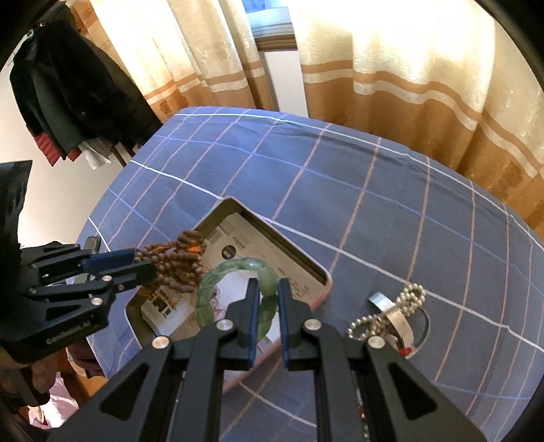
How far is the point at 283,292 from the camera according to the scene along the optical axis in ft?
0.343

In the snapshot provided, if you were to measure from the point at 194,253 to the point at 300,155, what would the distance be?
0.205 m

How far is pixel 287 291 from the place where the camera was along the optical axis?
0.105 meters

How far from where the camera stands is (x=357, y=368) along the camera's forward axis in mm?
64

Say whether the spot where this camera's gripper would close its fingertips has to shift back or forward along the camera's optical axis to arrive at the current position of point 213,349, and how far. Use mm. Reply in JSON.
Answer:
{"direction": "back", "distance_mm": 64}

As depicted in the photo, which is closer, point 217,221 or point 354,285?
point 354,285

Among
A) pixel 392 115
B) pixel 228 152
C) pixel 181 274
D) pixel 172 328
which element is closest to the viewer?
pixel 181 274

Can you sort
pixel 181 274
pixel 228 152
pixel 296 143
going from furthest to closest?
pixel 228 152, pixel 296 143, pixel 181 274

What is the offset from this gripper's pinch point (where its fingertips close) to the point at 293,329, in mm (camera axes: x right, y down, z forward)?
(10, 3, -51)

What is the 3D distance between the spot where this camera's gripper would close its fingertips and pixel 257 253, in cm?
11.6

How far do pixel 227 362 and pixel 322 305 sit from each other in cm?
15.8

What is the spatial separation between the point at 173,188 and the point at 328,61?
21.97 inches

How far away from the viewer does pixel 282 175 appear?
28.6 cm

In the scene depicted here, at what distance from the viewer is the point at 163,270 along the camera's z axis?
0.570 feet

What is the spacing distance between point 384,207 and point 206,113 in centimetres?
44.0

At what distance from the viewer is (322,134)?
300mm

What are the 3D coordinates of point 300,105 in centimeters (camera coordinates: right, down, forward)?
(14.1, -51.4, 72.9)

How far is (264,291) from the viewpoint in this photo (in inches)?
4.56

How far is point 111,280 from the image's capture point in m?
0.111

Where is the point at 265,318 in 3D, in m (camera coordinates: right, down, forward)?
(0.000, 0.051, 0.116)

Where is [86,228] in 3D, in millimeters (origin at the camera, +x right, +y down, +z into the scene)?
(-444, -8, 376)

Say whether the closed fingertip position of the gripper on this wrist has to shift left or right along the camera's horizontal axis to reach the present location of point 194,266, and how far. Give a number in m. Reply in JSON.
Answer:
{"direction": "left", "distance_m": 0.074}

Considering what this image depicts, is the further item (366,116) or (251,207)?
(366,116)

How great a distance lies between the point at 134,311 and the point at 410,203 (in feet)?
1.257

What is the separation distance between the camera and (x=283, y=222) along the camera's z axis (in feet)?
0.840

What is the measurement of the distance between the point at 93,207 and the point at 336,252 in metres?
1.586

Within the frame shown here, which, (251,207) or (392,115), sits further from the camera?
(392,115)
